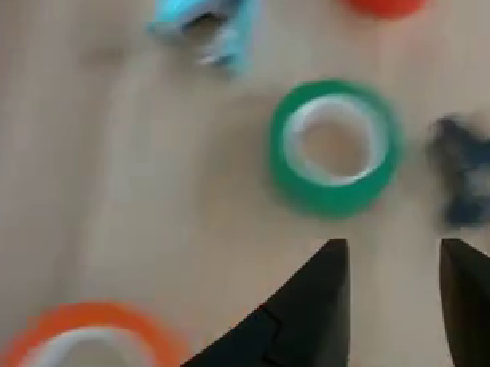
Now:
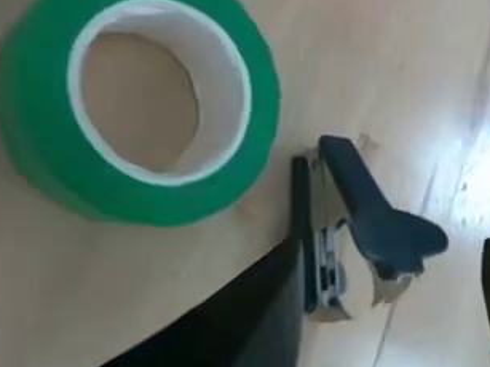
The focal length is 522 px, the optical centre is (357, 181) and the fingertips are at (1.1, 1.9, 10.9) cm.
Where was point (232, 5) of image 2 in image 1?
[342, 85]
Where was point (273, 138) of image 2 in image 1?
[399, 137]
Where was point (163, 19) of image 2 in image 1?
[317, 111]
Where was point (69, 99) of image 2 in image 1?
[290, 167]
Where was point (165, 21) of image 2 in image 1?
[318, 111]
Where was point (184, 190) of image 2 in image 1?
[362, 180]
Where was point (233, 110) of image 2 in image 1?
[366, 135]
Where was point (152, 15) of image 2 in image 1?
[311, 111]
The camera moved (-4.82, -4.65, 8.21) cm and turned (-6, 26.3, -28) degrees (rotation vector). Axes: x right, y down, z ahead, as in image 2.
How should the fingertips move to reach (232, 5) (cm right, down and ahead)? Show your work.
Match in image 1: (342, 85)
Lens distortion: small
Corrected for the turn = (342, 85) rotated by (6, -26.3, 28) degrees = (159, -43)
Parallax in x = 159 - 232 = -73 px
Pixels from centre = 159 - 357 = -198 px
Depth = (focal length * move right - pixels from centre * move ahead) / parallax = (522 * (-4.82) - (-198) * 8.21) / (-73) = (-2516.04 - (-1625.58)) / (-73) = -890.46 / (-73) = 12.2 cm
Right of the camera = (x - centre x) * depth / focal length = (232 - 357) * 12.2 / 522 = -2.9 cm
Down from the camera = (y - centre y) * depth / focal length = (5 - 181) * 12.2 / 522 = -4.1 cm
From the fingertips = (right, down, depth) - fingertips = (-2.9, -4.1, 12.2) - (1.1, 1.9, 10.9) = (-4.0, -6.0, 1.3) cm
Between the fingers? no
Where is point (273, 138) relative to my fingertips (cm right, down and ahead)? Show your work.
Match in image 1: (399, 137)
Lens distortion: small
Corrected for the turn = (399, 137) rotated by (6, -26.3, 28) degrees = (190, 44)
Parallax in y = 44 - 138 = -94 px
Pixels from centre = 44 - 181 = -137 px
Depth = (focal length * move down - pixels from centre * move ahead) / parallax = (522 * (-4.65) - (-137) * 8.21) / (-94) = (-2427.3 - (-1124.77)) / (-94) = -1302.53 / (-94) = 13.9 cm
Right of the camera = (x - centre x) * depth / focal length = (273 - 357) * 13.9 / 522 = -2.2 cm
Down from the camera = (y - centre y) * depth / focal length = (138 - 181) * 13.9 / 522 = -1.1 cm
From the fingertips = (right, down, depth) - fingertips = (-2.2, -1.1, 13.9) - (1.1, 1.9, 10.9) = (-3.3, -3.0, 3.0) cm
Between the fingers? no
